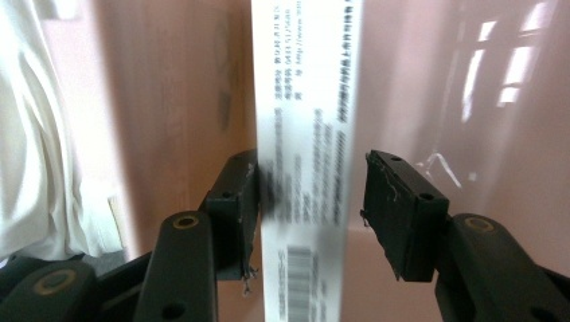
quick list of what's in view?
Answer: narrow white printed box, black gripper fingers, white cloth, pinkish glossy surfaces
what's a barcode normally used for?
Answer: scanning to identify a product
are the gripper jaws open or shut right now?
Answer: open
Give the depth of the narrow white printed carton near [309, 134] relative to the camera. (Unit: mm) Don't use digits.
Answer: Seventy-four millimetres.
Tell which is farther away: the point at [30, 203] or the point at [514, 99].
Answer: The point at [30, 203].
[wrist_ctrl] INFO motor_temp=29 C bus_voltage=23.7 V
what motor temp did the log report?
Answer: 29 C
